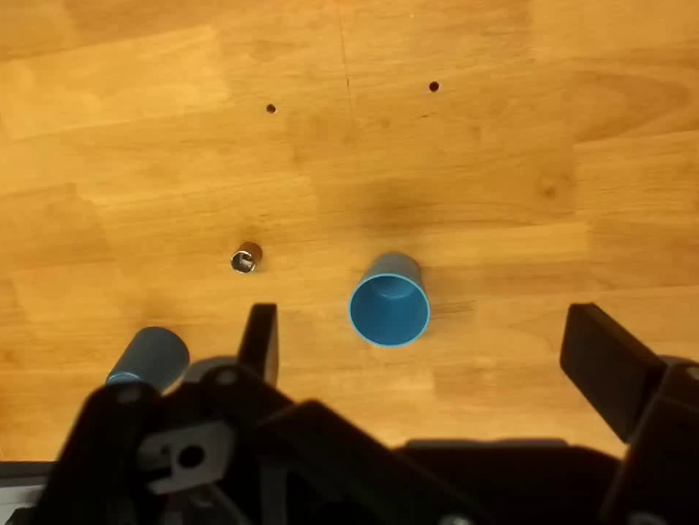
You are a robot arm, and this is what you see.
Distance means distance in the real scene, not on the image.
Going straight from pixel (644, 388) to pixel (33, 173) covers twenty-five inches.
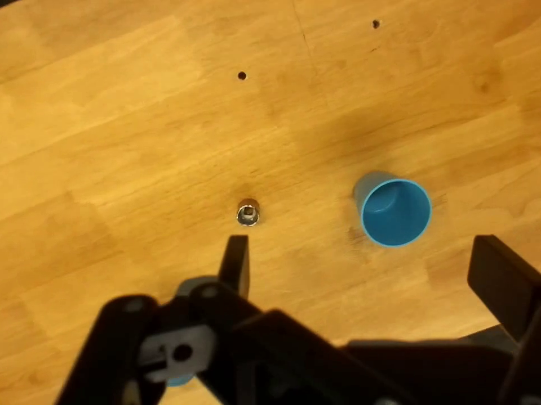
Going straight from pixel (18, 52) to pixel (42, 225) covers eight inches.
